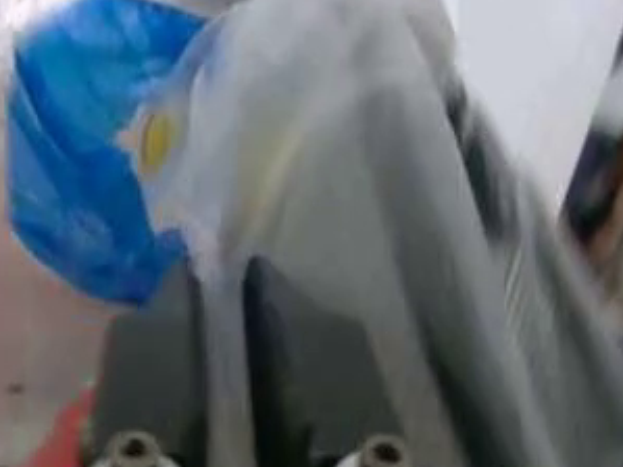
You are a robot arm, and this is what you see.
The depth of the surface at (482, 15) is 65.2 cm.
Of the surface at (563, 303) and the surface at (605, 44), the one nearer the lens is the surface at (563, 303).
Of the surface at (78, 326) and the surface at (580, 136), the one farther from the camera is the surface at (580, 136).
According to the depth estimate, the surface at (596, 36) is 77.9 cm from the camera.
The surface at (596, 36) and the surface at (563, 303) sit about 55.0 cm from each other.
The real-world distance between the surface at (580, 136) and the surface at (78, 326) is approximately 61.0 cm.
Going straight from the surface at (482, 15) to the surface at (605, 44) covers 20.6 cm.
